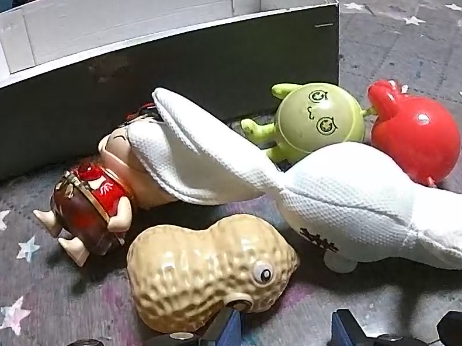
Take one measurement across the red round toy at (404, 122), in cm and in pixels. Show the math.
Physical size ≈ 6.1 cm
Edges: (367, 91), (455, 166)
Apparent size = √((455 − 367)² + (166 − 91)²) = 116 px
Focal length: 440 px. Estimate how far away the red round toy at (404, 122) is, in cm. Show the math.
Depth = focal length × physical size / apparent size = 440 × 6.1 / 116 = 23.1 cm
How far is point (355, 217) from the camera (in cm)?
17.6
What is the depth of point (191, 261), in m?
0.170
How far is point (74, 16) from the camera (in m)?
0.352
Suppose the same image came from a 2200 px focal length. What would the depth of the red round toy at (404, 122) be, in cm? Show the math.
Depth = focal length × physical size / apparent size = 2200 × 6.1 / 116 = 115.7 cm
